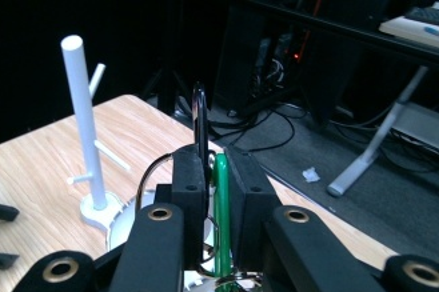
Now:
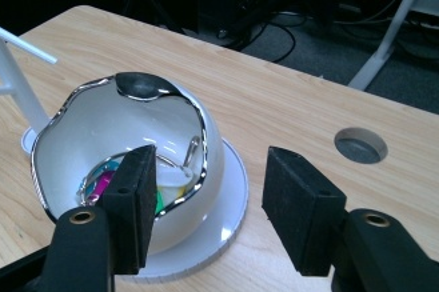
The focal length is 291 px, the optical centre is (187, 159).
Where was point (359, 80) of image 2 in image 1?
[345, 179]
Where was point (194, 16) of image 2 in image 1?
[210, 96]
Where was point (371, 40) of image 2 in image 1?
[359, 143]
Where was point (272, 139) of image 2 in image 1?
hidden
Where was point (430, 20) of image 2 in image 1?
[410, 136]
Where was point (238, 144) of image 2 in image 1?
hidden
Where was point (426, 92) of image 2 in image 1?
[402, 199]
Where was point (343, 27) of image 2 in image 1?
[337, 127]
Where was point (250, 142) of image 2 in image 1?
hidden
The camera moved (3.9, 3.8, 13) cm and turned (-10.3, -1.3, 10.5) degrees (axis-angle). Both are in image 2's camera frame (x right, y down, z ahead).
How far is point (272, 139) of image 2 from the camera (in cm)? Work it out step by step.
Same point in image 1: hidden, so can't triangulate
Depth by eye ≈ 30.8 cm
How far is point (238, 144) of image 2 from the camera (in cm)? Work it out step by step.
Same point in image 1: hidden, so can't triangulate
Depth by eye ≈ 30.7 cm
